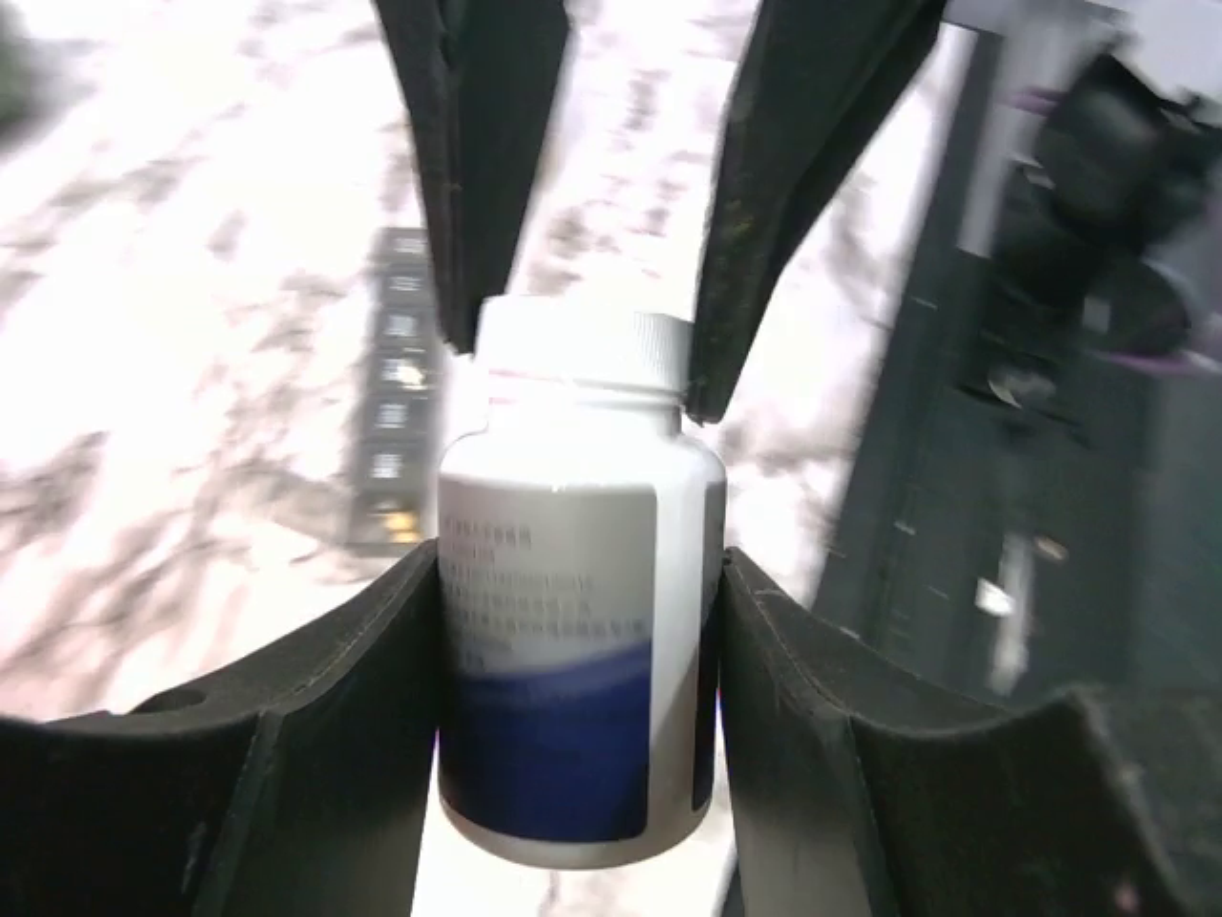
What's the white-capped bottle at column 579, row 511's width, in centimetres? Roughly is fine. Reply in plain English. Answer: To fit around the white-capped bottle at column 579, row 511, the fingers should spread 5 cm.
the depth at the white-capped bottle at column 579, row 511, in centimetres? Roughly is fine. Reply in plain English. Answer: The camera sees the white-capped bottle at column 579, row 511 at a depth of 11 cm.
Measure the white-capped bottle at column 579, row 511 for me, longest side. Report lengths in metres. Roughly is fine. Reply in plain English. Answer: At full length, the white-capped bottle at column 579, row 511 measures close to 0.09 m.
